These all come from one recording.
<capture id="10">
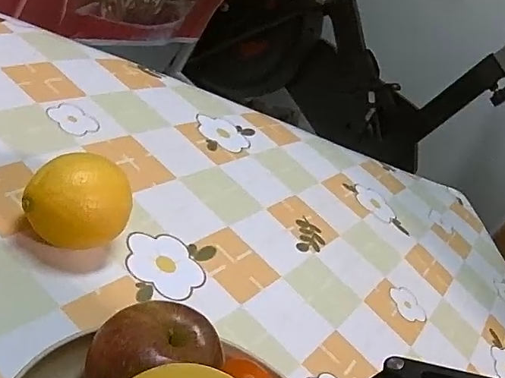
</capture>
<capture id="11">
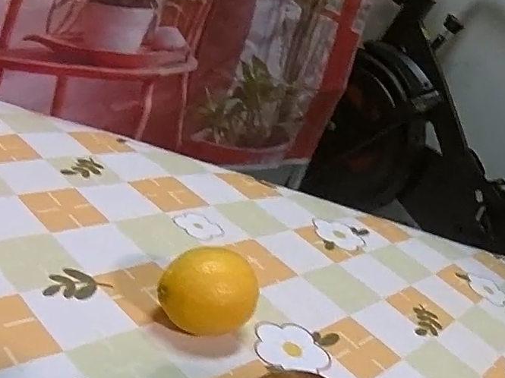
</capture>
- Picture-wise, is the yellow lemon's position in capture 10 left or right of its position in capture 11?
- left
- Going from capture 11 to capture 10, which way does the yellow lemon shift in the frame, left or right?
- left
